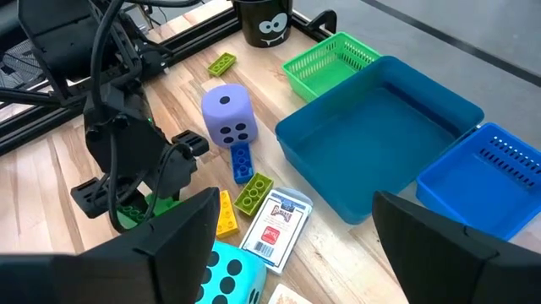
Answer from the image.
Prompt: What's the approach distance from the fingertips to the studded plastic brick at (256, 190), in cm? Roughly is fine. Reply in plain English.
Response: Counting only the direction the gripper points, the studded plastic brick at (256, 190) is ahead of the jaw tips by 27 cm.

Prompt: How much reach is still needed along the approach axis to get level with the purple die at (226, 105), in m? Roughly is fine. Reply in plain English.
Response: The purple die at (226, 105) lies ahead of the gripper tips, along the gripper axis, by 0.34 m.

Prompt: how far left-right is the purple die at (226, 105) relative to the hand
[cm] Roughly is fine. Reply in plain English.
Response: For the fingers to line up with the purple die at (226, 105), the hand should shift 8 cm left.

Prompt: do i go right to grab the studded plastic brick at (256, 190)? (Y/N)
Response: N

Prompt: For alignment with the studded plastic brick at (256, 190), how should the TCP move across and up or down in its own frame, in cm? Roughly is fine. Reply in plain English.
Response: To center the studded plastic brick at (256, 190) on the tool axis, the gripper moves 3 cm left and 14 cm down.

